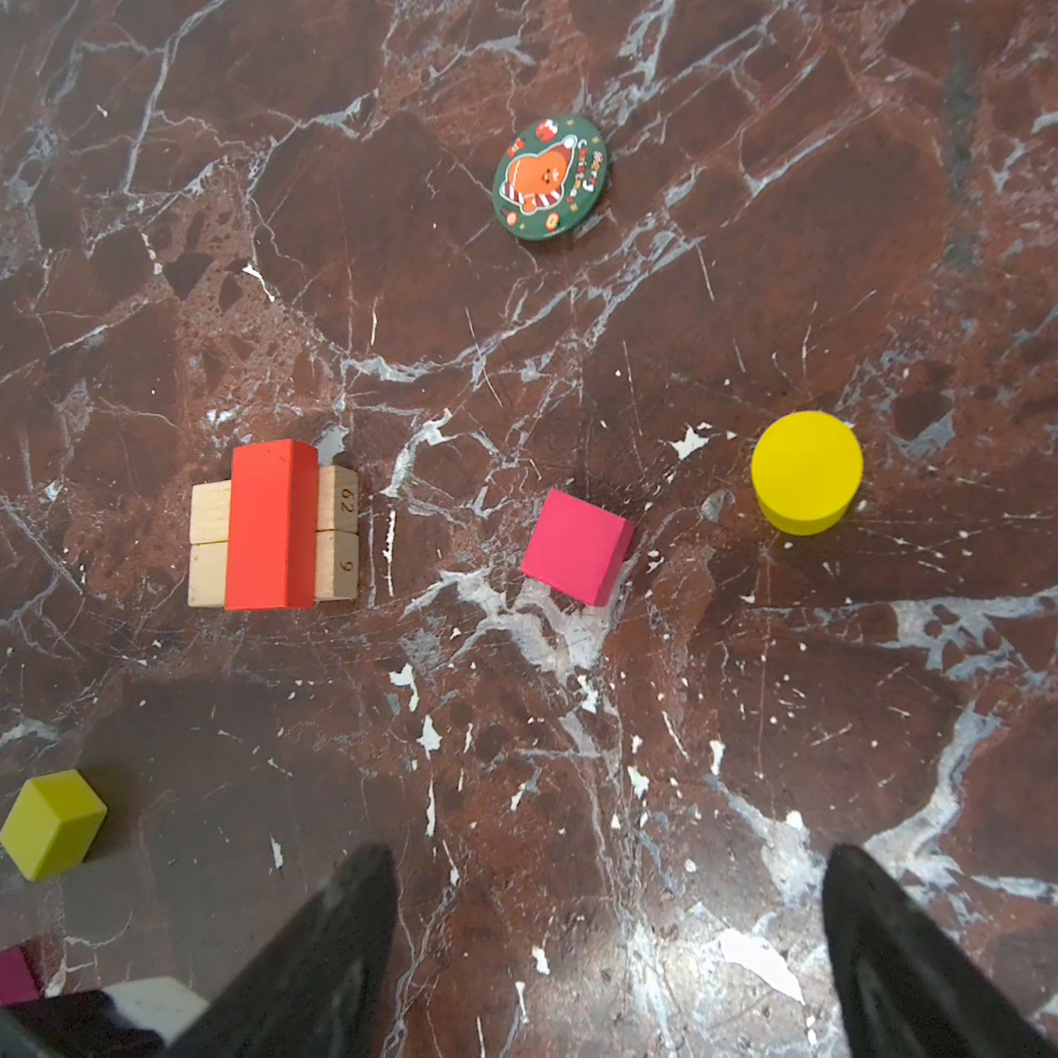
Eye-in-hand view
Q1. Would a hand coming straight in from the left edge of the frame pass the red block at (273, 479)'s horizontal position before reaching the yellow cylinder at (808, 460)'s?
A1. Yes.

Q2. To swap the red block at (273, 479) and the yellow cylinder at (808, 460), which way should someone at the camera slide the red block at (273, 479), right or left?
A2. Right.

